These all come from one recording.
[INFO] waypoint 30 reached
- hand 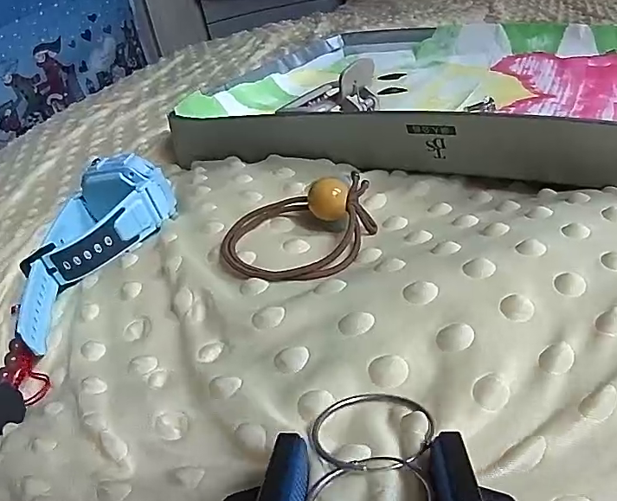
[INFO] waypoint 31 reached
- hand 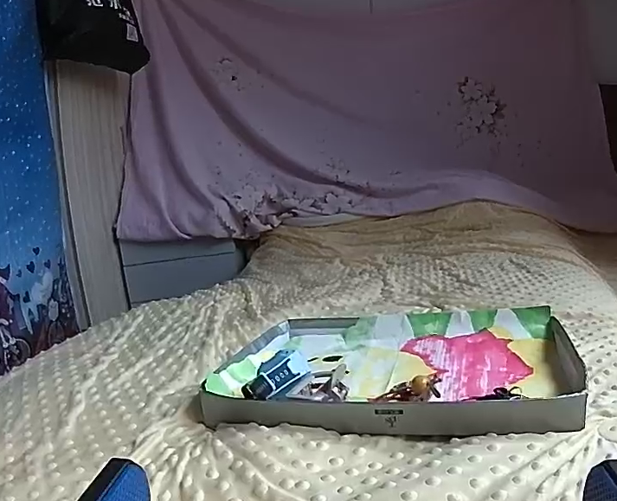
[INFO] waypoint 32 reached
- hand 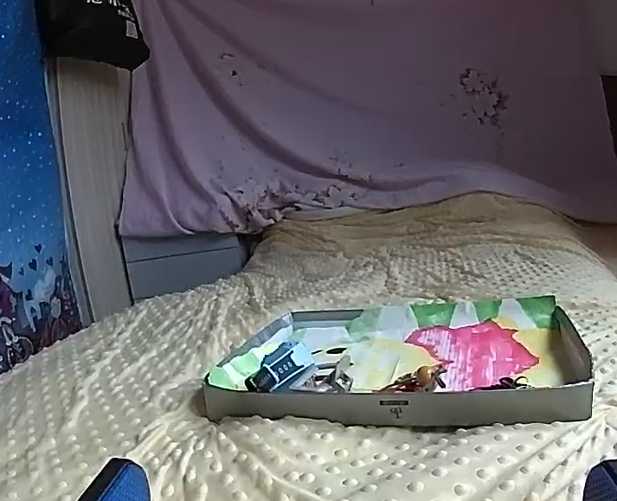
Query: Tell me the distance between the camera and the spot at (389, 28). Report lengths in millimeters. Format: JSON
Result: {"answer_mm": 1839}
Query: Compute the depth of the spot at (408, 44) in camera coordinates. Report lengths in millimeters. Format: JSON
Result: {"answer_mm": 1825}
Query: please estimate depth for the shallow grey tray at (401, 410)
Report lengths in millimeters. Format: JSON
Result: {"answer_mm": 407}
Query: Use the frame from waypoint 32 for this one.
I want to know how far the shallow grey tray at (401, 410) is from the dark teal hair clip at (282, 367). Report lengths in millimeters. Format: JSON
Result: {"answer_mm": 119}
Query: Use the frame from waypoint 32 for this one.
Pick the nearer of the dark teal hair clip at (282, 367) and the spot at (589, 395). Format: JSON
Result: {"answer": "spot at (589, 395)"}
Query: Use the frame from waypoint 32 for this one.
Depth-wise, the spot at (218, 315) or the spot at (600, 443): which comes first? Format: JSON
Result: {"answer": "spot at (600, 443)"}
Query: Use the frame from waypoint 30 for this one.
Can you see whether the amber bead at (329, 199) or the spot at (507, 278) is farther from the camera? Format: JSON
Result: {"answer": "amber bead at (329, 199)"}
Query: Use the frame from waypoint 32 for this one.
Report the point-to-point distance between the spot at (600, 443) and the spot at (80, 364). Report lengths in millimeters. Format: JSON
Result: {"answer_mm": 573}
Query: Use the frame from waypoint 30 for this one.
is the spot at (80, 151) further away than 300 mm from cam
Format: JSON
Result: {"answer": true}
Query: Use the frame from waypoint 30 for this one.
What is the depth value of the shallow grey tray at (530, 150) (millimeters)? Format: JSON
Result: {"answer_mm": 215}
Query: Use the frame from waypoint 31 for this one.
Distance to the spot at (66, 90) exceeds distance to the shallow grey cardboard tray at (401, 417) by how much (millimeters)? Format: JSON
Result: {"answer_mm": 1082}
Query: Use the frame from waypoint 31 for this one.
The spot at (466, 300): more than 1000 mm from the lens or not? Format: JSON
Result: {"answer": false}
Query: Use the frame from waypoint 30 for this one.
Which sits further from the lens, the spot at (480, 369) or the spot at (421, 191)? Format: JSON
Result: {"answer": "spot at (421, 191)"}
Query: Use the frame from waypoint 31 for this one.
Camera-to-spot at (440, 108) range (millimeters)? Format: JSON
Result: {"answer_mm": 1808}
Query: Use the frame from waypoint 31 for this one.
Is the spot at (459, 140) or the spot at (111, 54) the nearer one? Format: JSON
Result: {"answer": "spot at (111, 54)"}
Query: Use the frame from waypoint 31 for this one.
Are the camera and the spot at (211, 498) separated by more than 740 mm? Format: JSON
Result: {"answer": false}
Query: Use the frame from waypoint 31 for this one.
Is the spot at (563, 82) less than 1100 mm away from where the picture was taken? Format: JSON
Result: {"answer": false}
